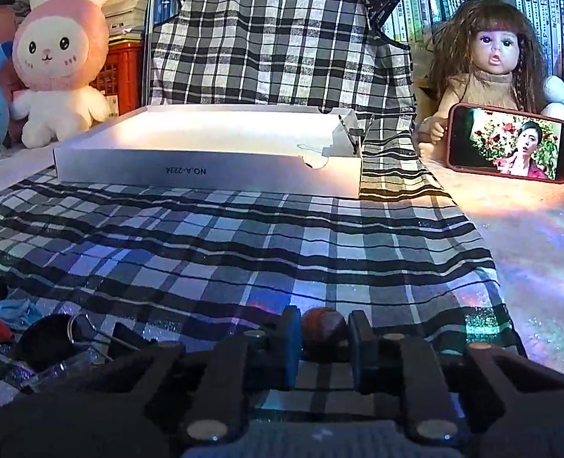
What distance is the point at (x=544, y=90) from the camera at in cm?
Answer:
about 41.9 cm
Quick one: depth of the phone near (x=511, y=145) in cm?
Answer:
about 39.7 cm
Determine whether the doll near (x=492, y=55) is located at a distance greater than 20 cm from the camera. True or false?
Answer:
true
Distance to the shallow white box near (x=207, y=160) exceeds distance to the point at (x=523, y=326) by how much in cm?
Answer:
about 15.2 cm
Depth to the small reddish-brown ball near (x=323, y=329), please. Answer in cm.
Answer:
about 13.8 cm
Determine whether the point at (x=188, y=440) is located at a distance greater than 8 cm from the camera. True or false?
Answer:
false
